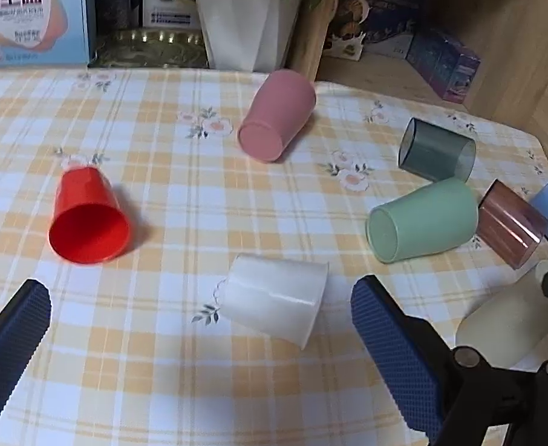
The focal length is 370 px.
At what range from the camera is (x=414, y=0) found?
70.5 centimetres

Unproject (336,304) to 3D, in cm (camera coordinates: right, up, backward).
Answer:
(5.5, -6.9, -31.1)

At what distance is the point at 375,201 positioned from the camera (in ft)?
1.338

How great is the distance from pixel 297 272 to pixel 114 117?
0.307 metres

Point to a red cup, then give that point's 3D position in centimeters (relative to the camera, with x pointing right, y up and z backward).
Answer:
[89,219], at (-15.5, 0.0, -28.9)

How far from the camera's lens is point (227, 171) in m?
0.388

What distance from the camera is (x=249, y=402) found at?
24.1 centimetres

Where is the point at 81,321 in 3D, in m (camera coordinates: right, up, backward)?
(-0.138, -0.078, -0.244)

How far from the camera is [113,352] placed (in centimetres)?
23.7

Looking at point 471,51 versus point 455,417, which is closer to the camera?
point 455,417

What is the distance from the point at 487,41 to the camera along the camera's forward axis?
617 millimetres

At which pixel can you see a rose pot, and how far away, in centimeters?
[249,18], 44.8 centimeters

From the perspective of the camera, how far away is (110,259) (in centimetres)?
28.5

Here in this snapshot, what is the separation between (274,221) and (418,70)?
65.2 centimetres

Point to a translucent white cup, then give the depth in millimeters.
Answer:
(276, 304), 242 millimeters

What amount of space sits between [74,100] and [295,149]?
0.960 ft

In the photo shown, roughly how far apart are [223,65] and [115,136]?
22.9cm

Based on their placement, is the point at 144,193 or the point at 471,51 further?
the point at 471,51

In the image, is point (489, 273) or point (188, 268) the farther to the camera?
point (489, 273)

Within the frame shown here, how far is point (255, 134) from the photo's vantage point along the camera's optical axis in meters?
0.384
